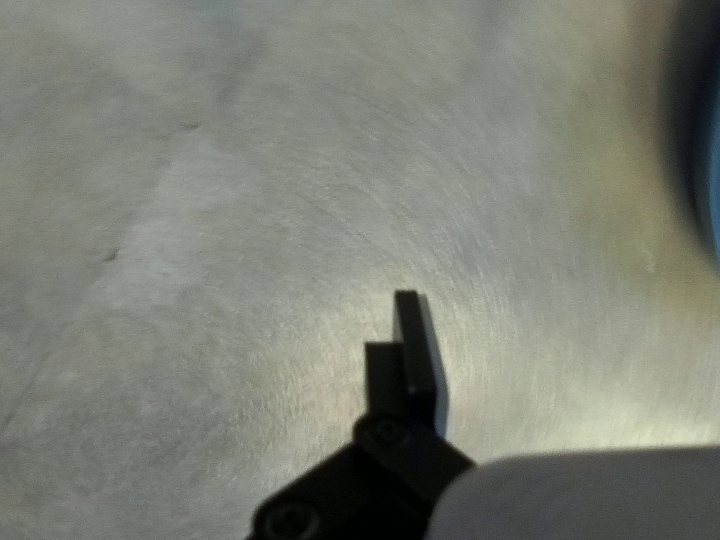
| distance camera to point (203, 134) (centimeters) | 21.3 |
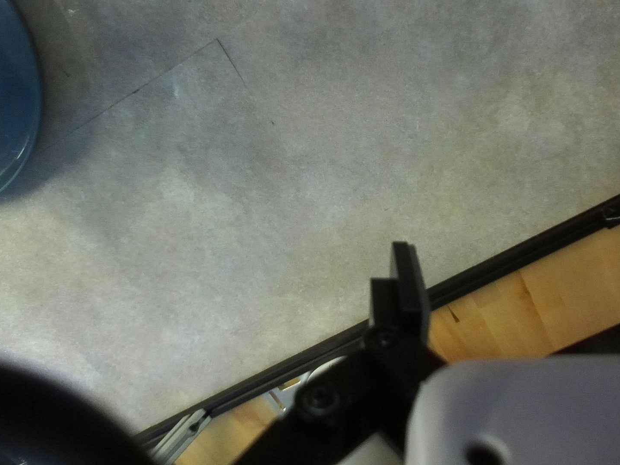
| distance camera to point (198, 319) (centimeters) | 48.0 |
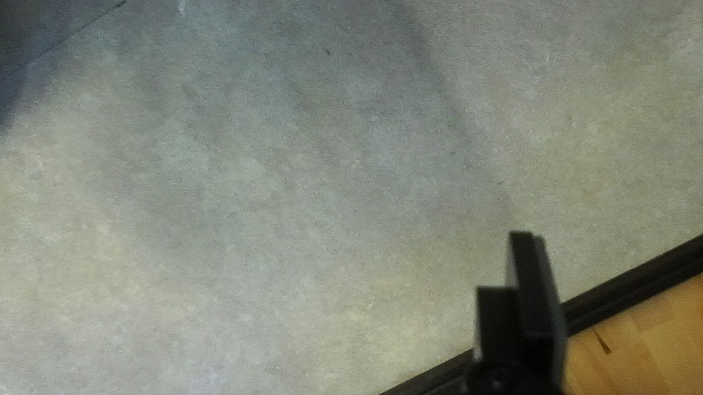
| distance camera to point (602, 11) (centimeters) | 38.5 |
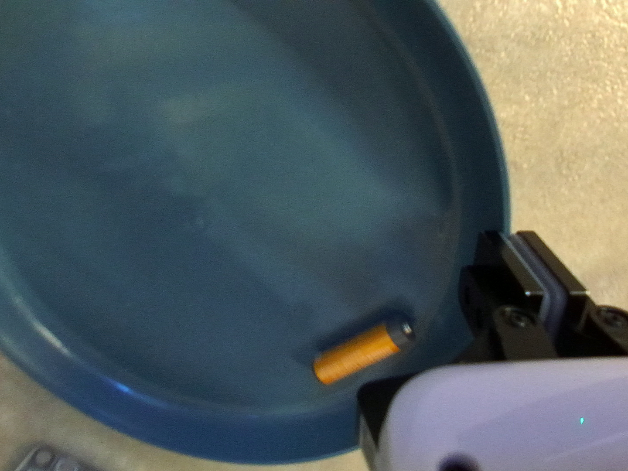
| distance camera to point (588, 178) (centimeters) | 19.4 |
